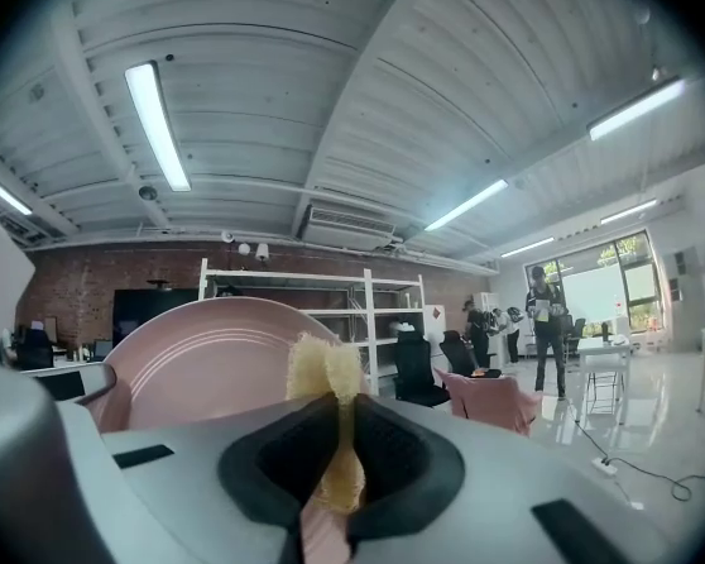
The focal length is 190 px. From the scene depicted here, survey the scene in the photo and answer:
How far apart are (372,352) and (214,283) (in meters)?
2.224

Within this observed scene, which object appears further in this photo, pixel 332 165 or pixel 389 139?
pixel 332 165

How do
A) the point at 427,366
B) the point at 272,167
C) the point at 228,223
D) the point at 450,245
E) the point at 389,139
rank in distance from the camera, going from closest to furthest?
1. the point at 389,139
2. the point at 272,167
3. the point at 427,366
4. the point at 228,223
5. the point at 450,245

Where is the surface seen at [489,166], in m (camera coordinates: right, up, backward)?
(1.584, 1.380, -1.800)

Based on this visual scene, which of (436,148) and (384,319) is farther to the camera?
(384,319)

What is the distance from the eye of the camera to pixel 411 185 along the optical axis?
7.314 feet

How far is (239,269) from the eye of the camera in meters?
2.464

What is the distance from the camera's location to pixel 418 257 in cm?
363.8

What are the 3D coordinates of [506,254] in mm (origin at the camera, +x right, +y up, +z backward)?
(3564, 703, -3770)

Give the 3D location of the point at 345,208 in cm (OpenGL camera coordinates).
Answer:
(-9.3, 101.6, -255.0)

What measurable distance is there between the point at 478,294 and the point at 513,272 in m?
1.418

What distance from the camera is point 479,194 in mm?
1792

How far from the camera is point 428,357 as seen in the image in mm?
2178

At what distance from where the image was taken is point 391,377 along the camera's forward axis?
2.806 metres

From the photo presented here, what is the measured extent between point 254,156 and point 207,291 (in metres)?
1.525

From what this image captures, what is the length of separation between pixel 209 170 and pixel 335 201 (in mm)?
1553

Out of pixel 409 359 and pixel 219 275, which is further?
pixel 409 359

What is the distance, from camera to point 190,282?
6.944 ft

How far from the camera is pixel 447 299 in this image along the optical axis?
13.440ft

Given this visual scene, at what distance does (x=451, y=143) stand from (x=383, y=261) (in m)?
2.252

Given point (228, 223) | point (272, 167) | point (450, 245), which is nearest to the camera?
point (272, 167)

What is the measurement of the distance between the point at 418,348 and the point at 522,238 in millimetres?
3200

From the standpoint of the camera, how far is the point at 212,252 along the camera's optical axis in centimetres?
235.6
